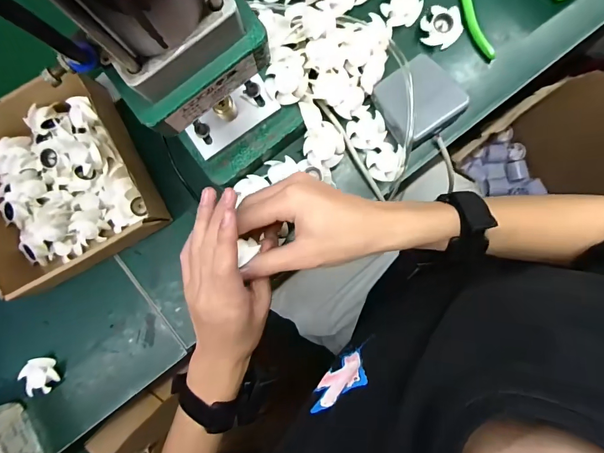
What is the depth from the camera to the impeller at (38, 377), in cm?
46.0
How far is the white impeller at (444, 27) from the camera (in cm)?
42.1
